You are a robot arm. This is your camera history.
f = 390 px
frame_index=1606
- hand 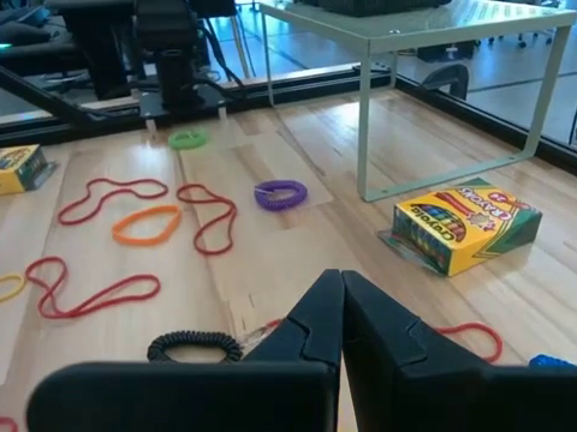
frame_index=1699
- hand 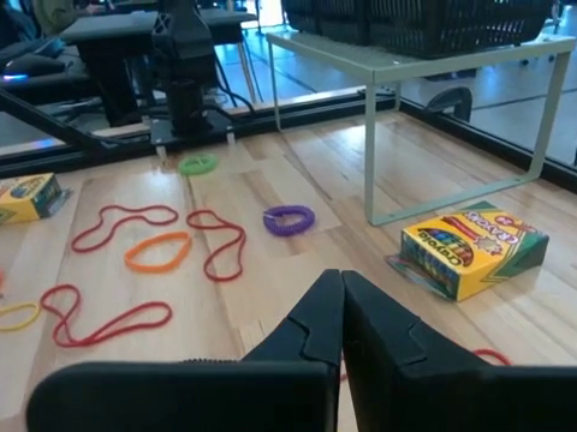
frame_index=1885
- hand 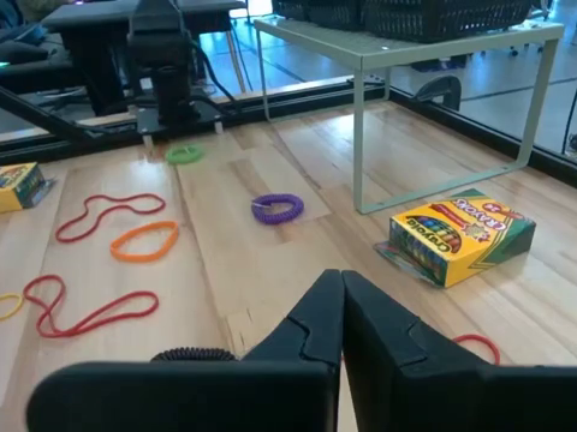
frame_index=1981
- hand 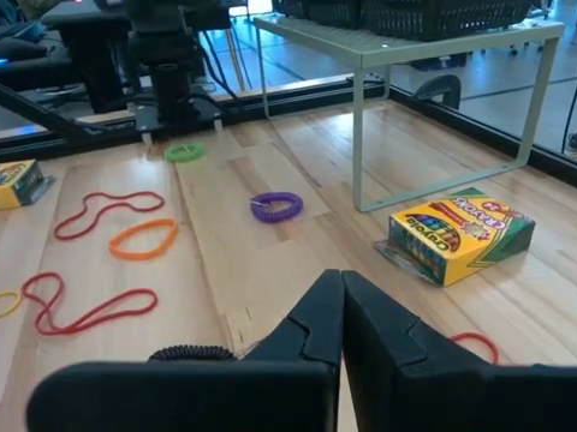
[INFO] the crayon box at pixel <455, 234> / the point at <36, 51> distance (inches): 40.3
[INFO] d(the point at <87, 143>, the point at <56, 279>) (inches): 11.9
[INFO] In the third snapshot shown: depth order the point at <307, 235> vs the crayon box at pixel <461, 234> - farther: point at <307, 235>
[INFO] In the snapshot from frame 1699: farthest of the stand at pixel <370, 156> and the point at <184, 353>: stand at pixel <370, 156>
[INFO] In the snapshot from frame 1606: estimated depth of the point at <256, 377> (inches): 1.4
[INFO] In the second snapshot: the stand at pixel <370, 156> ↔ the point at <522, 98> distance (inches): 145.6
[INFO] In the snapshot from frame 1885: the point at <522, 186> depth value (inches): 16.2
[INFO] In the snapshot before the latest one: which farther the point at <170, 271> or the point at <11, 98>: point at <11, 98>
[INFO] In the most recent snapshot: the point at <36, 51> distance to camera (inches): 36.4
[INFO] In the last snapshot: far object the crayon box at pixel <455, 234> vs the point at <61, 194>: point at <61, 194>
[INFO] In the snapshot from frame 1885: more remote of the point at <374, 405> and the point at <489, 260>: point at <489, 260>
